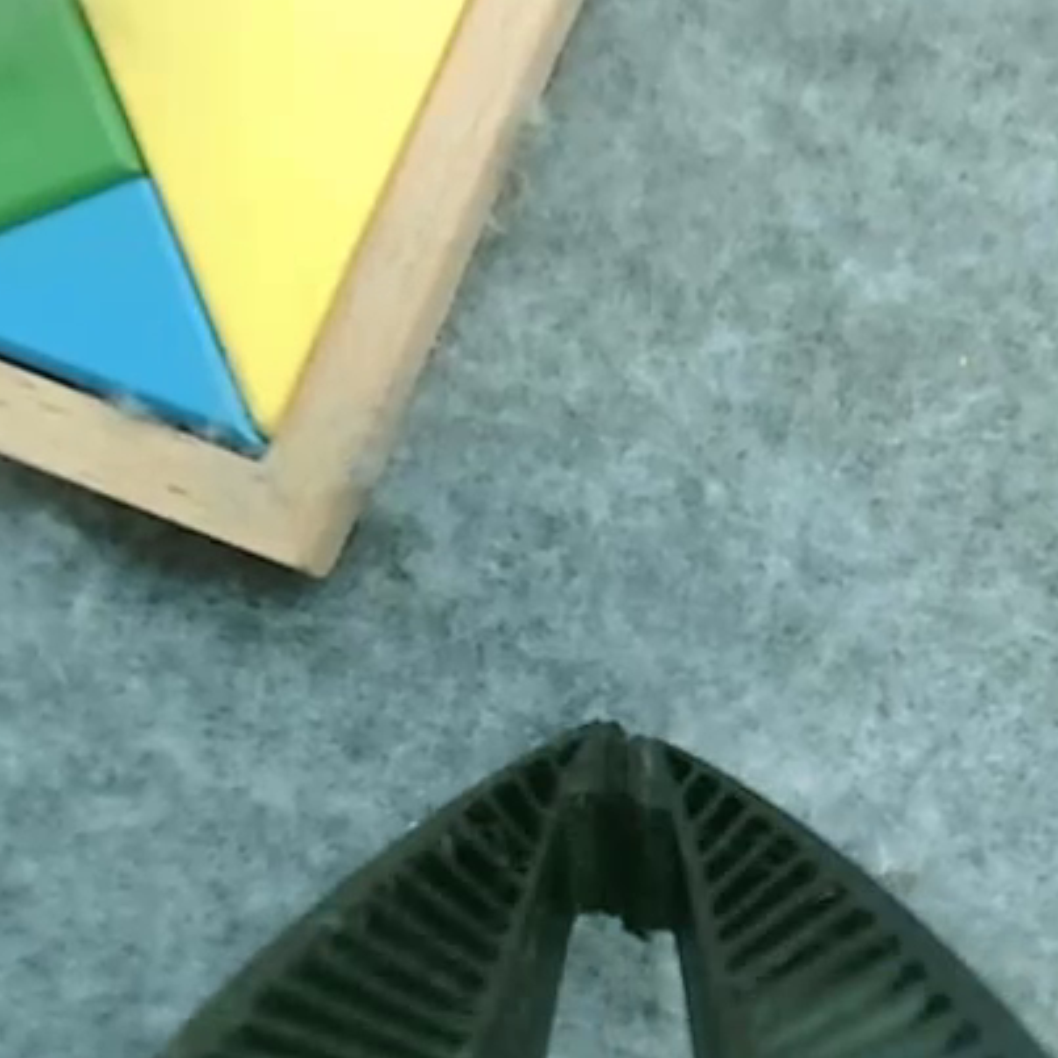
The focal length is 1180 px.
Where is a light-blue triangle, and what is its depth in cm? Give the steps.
Location: (82, 300)
Edges: (60, 377), (137, 179)
Size in the image = √((137 - 60)² + (377 - 179)²) = 212 px
Physical size ≈ 2.4 cm
Distance from the camera = focal length × physical size / size in the image = 1180 × 2.4 / 212 = 13.4 cm
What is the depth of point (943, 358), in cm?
14.4
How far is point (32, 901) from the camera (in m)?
0.129
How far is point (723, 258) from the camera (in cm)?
14.4
